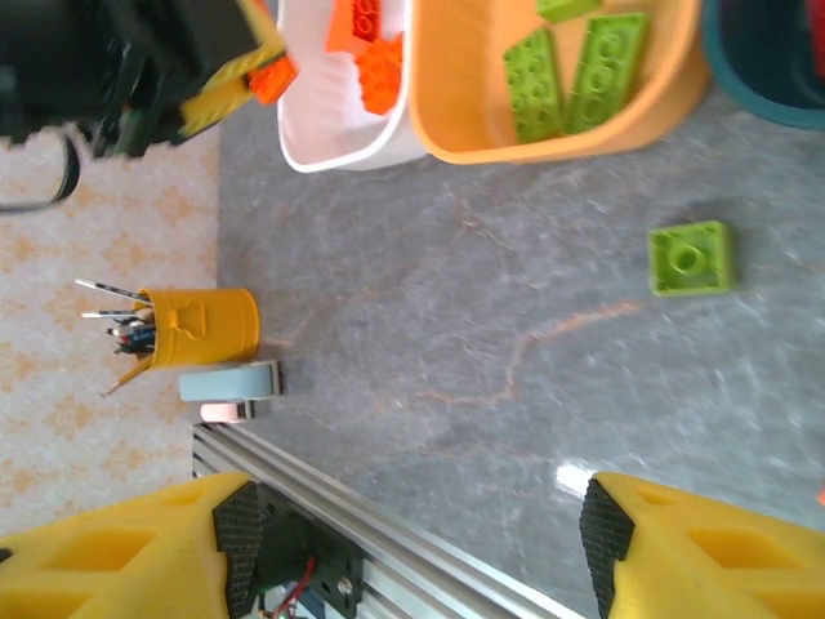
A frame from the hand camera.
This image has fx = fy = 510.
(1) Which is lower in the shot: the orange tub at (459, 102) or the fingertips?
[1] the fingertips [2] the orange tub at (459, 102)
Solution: [1]
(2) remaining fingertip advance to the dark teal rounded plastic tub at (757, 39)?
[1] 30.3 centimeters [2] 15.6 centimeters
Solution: [2]
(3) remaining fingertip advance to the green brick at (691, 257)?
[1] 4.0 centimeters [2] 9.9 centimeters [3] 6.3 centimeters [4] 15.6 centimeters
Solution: [4]
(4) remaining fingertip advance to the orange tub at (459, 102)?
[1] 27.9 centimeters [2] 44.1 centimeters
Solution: [1]
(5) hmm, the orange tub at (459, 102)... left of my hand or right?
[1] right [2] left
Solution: [1]
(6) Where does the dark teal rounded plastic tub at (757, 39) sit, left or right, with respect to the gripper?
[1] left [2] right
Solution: [2]
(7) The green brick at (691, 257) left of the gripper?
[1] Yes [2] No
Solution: [2]
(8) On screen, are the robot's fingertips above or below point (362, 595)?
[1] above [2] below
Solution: [1]
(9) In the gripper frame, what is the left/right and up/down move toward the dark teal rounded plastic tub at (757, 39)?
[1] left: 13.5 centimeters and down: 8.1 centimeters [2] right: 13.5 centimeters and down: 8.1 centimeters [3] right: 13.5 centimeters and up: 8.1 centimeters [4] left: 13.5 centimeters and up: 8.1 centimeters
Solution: [3]
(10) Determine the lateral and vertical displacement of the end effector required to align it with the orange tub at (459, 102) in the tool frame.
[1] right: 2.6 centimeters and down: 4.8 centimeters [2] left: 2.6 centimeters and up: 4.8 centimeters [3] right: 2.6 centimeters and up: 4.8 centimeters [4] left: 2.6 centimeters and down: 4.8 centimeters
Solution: [3]
